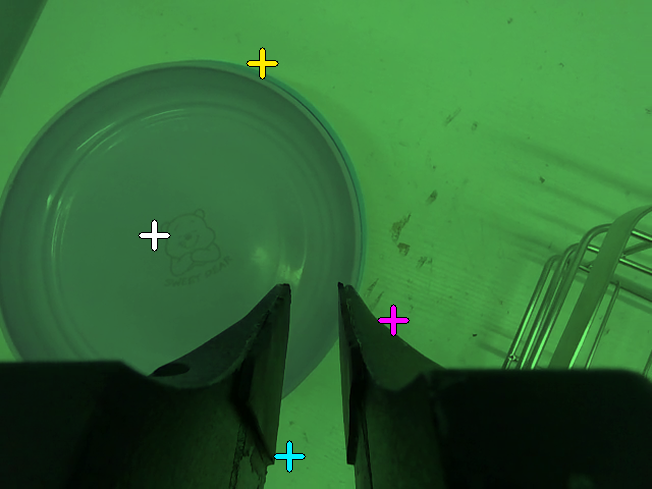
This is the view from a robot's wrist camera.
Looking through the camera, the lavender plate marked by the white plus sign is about 23.5 centimeters away.
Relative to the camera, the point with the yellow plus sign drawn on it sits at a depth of 27.0 centimeters.
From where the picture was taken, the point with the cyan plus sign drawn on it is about 24.8 centimeters away.
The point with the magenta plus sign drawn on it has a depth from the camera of 25.1 centimeters.
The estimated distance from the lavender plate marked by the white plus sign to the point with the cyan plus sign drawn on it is 16.0 centimeters.
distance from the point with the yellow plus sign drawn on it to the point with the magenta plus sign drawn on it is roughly 19.3 centimeters
